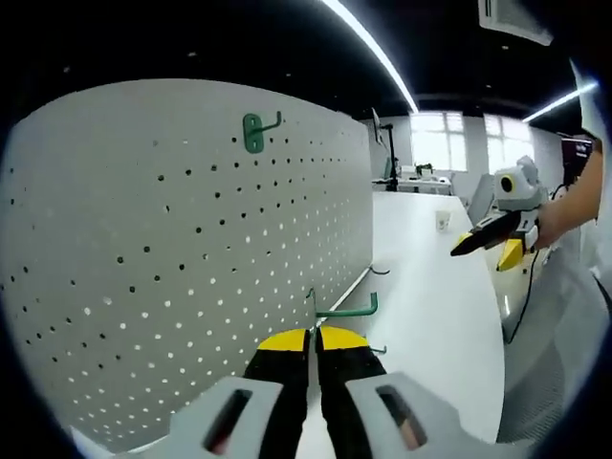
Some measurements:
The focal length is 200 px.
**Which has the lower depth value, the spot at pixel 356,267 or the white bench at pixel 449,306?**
white bench at pixel 449,306

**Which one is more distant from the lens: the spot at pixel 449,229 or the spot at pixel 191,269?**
spot at pixel 449,229

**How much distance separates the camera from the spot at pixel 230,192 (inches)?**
7.2

